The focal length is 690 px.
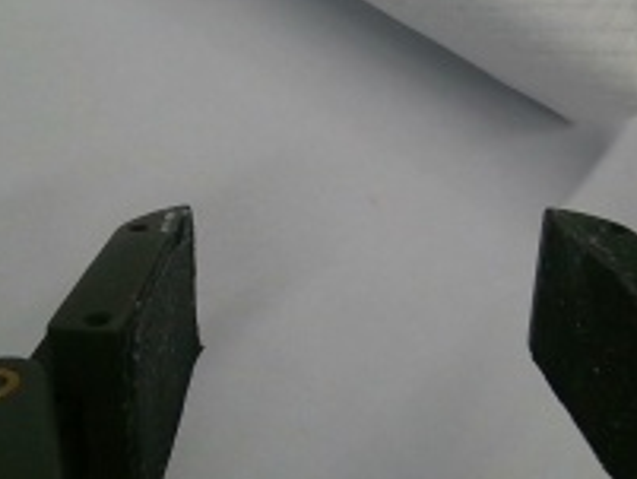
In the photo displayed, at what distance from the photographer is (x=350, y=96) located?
0.187m

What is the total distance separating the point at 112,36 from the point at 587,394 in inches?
5.28

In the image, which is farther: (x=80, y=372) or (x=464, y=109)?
(x=464, y=109)

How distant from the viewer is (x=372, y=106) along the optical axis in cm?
18.8

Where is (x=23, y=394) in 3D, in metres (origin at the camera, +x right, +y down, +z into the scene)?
(-0.028, 0.015, 0.065)

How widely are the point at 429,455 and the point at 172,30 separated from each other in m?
0.120

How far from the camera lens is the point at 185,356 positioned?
9.9cm

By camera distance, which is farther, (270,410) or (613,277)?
(270,410)

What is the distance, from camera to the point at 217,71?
0.174 m

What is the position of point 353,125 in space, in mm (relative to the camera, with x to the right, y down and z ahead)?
(9, -30, 183)

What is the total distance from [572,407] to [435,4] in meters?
0.127

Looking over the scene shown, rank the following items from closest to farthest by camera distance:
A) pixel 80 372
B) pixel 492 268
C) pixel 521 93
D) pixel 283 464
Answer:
pixel 80 372
pixel 283 464
pixel 492 268
pixel 521 93

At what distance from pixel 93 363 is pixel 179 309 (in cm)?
2.5

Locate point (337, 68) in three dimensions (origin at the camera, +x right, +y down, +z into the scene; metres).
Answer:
(0.005, -0.047, 0.189)

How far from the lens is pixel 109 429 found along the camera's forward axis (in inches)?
2.82

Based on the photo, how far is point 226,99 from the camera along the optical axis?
17.2cm

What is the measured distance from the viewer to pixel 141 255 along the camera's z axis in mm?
87

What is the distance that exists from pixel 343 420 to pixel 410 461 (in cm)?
1.8

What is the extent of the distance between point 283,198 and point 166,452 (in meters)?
0.090

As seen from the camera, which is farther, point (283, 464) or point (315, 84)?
point (315, 84)

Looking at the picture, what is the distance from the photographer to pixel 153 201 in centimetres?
15.4

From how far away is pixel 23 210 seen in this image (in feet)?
0.466

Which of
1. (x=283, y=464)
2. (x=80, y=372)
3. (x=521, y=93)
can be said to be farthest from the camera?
(x=521, y=93)
